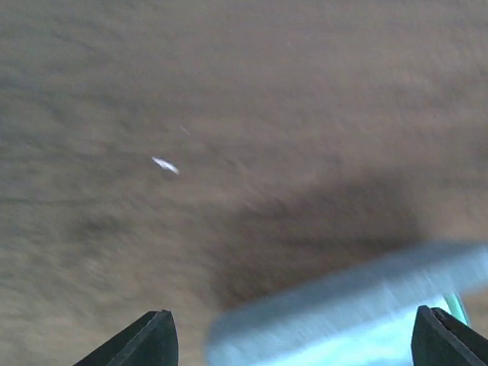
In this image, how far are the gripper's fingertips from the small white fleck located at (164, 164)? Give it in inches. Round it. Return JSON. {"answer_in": 8}
